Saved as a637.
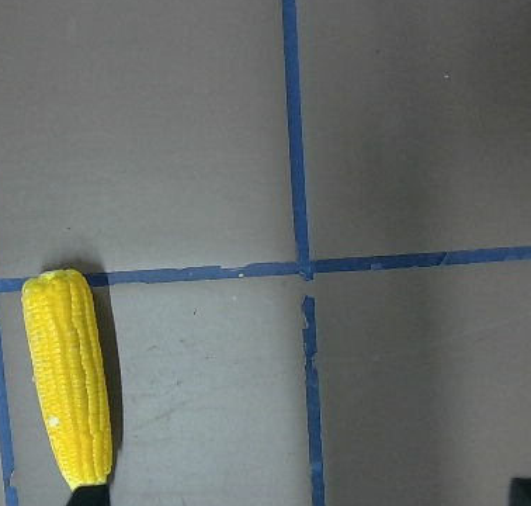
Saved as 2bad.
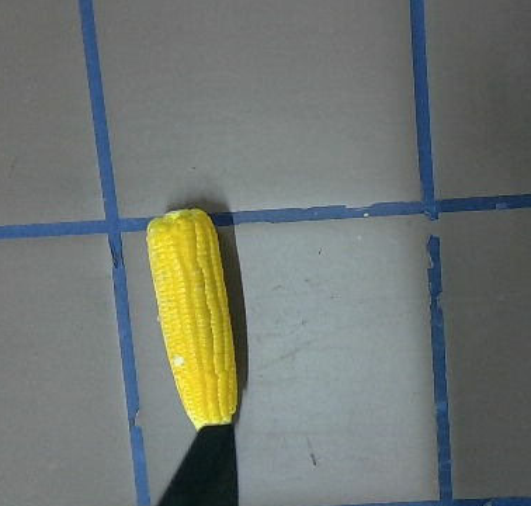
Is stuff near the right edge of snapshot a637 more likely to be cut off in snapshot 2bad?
yes

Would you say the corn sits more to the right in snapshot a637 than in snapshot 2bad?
no

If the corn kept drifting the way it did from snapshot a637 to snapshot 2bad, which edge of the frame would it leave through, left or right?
right

